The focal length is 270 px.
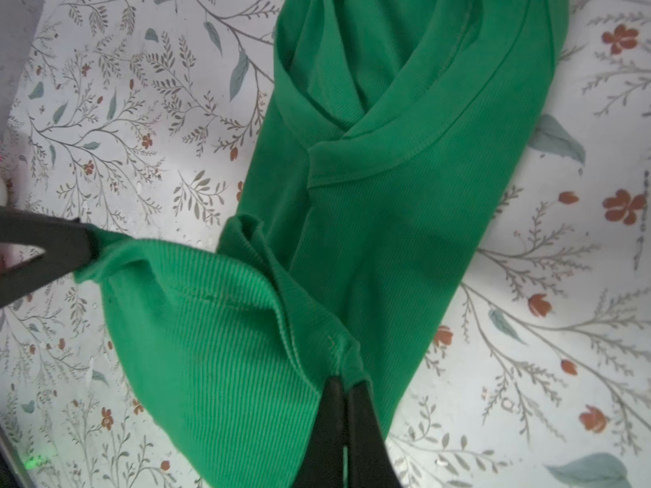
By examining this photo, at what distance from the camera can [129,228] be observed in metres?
0.277

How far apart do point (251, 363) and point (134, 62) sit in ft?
1.050

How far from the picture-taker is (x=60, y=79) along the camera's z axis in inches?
13.34

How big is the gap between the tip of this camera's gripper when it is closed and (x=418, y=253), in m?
0.085

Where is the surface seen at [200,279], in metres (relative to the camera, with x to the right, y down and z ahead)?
(-0.047, 0.013, 0.109)

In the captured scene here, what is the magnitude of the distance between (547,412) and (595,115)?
147 mm

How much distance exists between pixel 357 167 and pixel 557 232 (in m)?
0.113

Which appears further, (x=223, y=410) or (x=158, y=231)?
(x=158, y=231)

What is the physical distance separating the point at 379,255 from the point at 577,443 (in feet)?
0.437

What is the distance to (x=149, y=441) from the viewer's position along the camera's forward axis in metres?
0.256

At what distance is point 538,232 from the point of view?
138 mm

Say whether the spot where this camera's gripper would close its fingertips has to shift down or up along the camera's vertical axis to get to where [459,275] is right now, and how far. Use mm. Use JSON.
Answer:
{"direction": "up", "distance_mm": 32}

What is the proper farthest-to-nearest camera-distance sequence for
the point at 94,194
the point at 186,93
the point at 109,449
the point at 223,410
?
the point at 94,194 → the point at 109,449 → the point at 186,93 → the point at 223,410

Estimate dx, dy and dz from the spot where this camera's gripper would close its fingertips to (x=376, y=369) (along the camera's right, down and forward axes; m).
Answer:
(0.024, 0.019, 0.061)

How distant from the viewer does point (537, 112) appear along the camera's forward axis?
132 millimetres

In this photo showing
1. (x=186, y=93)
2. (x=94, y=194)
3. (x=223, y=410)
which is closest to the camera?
(x=223, y=410)

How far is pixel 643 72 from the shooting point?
121 millimetres

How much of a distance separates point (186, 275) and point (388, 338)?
108 millimetres

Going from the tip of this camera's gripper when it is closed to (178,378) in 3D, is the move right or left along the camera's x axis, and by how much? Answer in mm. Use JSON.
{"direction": "left", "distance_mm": 66}

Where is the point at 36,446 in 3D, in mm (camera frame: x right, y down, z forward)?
(-312, 206, 328)

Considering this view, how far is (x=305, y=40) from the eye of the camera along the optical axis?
0.188 m

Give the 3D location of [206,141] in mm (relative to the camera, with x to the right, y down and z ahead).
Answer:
(-100, -83, 240)

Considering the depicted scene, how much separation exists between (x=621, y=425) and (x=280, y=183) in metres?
0.226

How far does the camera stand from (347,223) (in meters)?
0.162

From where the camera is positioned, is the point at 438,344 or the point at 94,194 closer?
the point at 438,344

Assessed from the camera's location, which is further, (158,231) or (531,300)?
(158,231)

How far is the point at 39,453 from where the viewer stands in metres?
0.326
